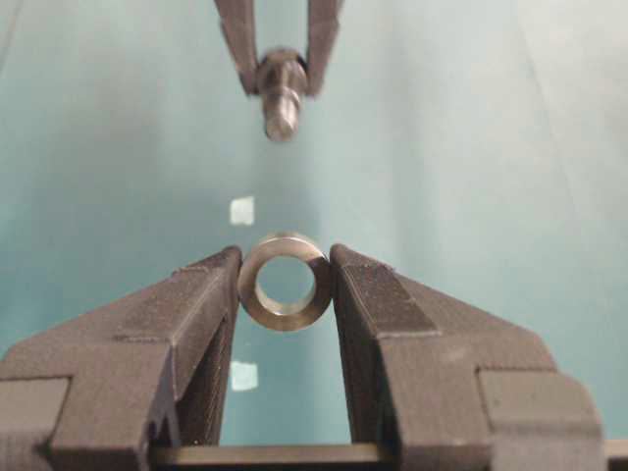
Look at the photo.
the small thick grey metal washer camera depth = 290 millimetres.
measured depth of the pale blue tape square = 305 millimetres.
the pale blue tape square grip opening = 12 millimetres.
